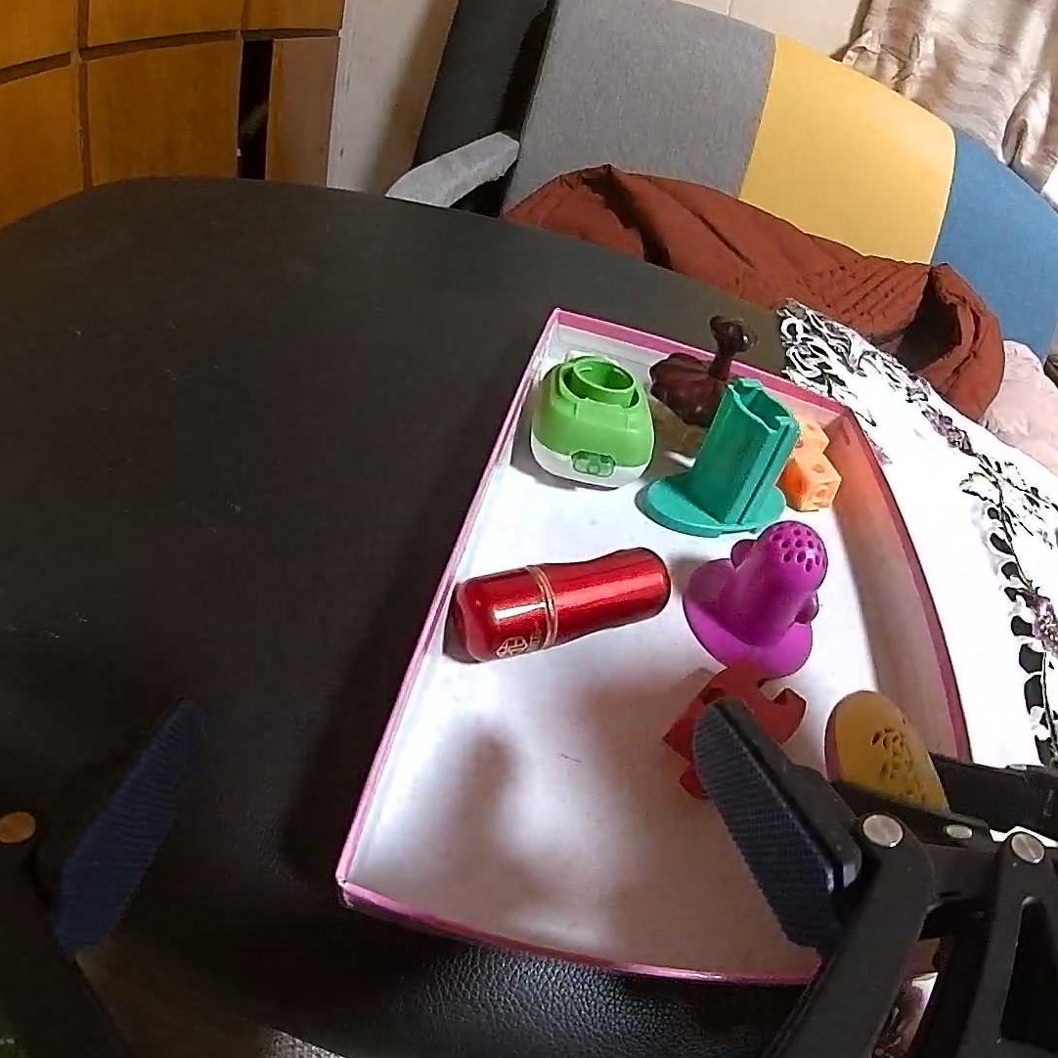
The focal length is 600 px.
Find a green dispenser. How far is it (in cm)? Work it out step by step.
Location: (592, 423)
Edges: (531, 406), (654, 433)
Size in the image = √((654 − 531)² + (433 − 406)²) = 126 px
Physical size ≈ 5.2 cm
Distance from the camera = focal length × physical size / size in the image = 600 × 5.2 / 126 = 24.8 cm
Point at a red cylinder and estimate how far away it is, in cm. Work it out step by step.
Location: (557, 604)
Edges: (551, 564), (567, 642)
Size in the image = √((567 − 551)² + (642 − 564)²) = 80 px
Physical size ≈ 2.5 cm
Distance from the camera = focal length × physical size / size in the image = 600 × 2.5 / 80 = 18.8 cm
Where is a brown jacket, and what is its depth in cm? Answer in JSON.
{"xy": [736, 242], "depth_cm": 66.0}
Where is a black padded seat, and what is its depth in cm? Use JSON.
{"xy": [140, 428], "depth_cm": 24.5}
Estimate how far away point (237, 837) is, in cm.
13.8
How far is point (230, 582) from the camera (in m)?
0.197
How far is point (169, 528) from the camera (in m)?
0.209
